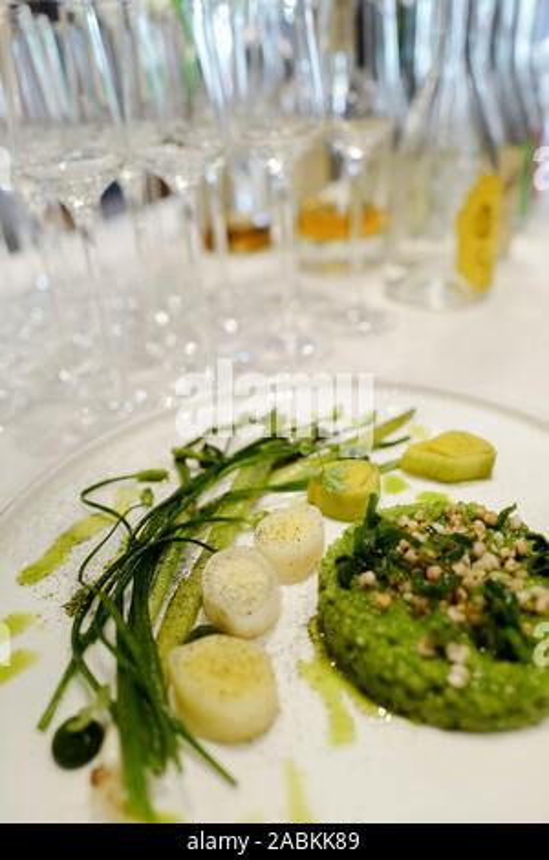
Prompt: gripper aperture needed for the wine glass stem at pixel x=99, y=310?
Response: 6mm

Prompt: From this photo, how wide is the green oil drizzle at pixel x=333, y=692?
Response: 12mm

Prompt: How far is the green oil drizzle at pixel x=333, y=692 away from the wine glass stem at pixel x=99, y=310?
Response: 245mm

